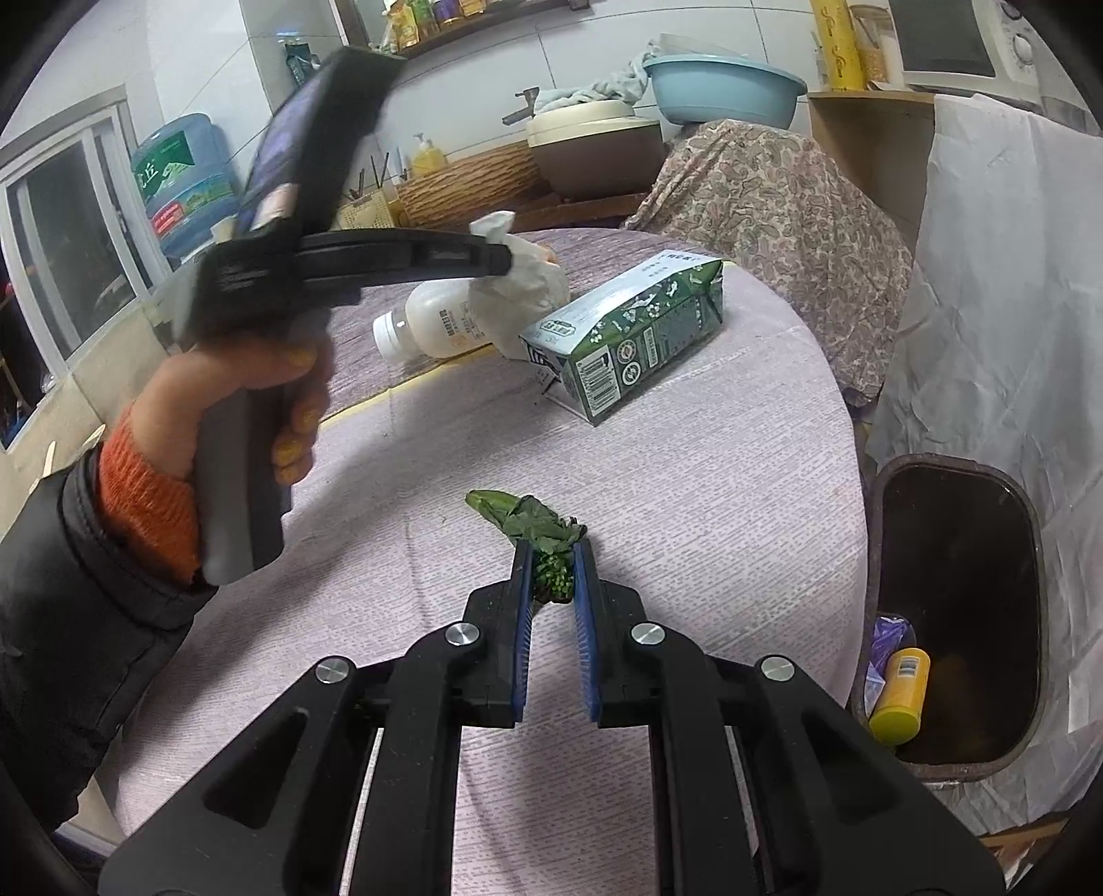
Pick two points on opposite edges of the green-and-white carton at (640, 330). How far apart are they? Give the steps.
Actual size: about 5.5 cm
Endpoints: (605, 282), (666, 366)
Apparent size = sqrt((666 - 605)^2 + (366 - 282)^2) = 104 px
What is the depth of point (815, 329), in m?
0.708
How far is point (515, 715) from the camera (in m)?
0.064
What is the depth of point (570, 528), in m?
0.163
